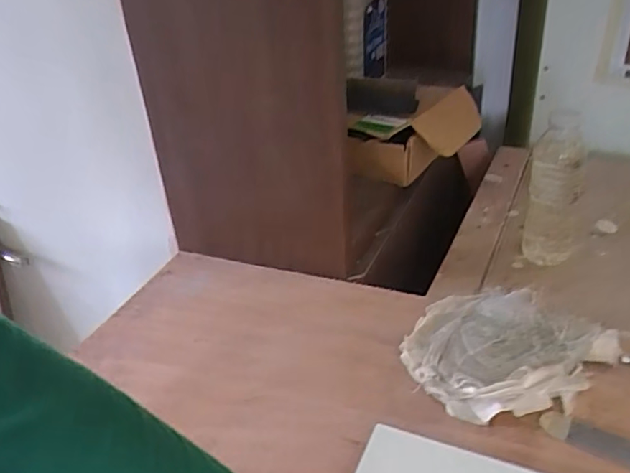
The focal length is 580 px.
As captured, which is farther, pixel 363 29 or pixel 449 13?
pixel 449 13

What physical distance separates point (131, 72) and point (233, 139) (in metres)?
0.154

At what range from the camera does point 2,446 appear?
22.1cm

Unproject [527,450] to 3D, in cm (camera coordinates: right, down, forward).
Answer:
(17.3, 17.5, 47.4)

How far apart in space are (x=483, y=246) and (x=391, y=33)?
53.6 cm

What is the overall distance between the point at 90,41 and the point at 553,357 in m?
0.660

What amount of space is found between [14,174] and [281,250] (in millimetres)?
486

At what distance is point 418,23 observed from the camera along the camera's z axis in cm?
111.8

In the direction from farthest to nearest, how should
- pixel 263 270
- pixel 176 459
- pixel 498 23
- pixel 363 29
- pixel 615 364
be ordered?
pixel 498 23 > pixel 363 29 > pixel 263 270 > pixel 615 364 > pixel 176 459

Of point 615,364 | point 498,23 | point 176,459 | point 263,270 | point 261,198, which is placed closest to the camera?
point 176,459

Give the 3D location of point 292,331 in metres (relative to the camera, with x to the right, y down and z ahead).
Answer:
(-0.025, 0.103, 0.630)

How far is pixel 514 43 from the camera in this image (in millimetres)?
1134

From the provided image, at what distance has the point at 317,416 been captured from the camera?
52.5 centimetres

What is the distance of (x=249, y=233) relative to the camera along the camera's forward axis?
86.3cm

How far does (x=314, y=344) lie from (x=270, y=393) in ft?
0.246

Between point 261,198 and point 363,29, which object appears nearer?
point 261,198

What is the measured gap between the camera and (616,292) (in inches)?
25.13

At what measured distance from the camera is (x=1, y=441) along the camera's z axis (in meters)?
0.221

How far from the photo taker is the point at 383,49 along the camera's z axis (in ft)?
3.535

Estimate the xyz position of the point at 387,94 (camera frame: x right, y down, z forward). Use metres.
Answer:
(0.095, -0.186, 0.750)

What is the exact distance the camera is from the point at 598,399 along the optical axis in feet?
1.657

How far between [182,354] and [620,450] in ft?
1.360

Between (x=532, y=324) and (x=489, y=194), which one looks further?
(x=489, y=194)
